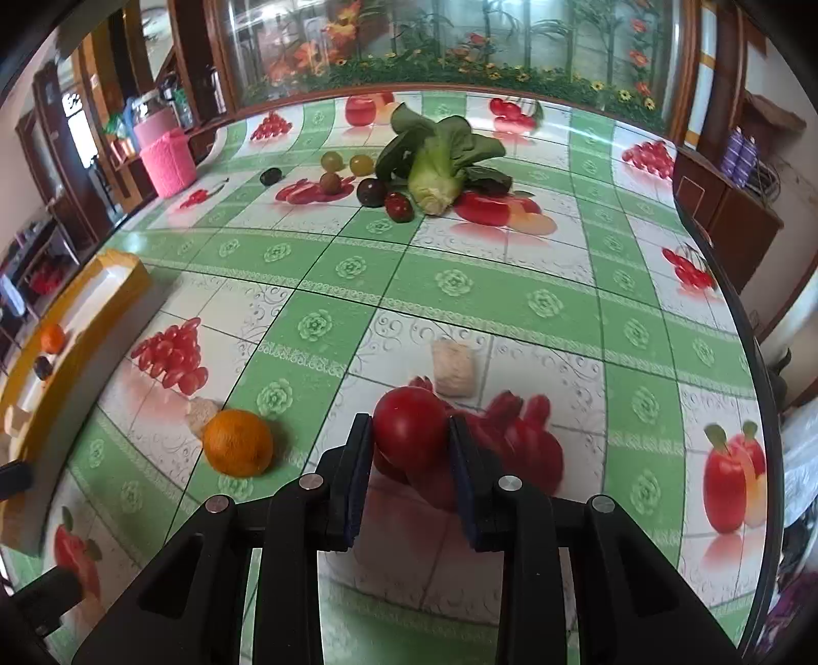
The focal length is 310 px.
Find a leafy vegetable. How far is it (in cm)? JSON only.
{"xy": [438, 153], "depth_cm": 22.1}
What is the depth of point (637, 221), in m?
0.238
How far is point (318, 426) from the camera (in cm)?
13.8
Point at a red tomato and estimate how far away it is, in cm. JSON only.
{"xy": [410, 425], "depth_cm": 10.6}
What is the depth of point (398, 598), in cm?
9.2
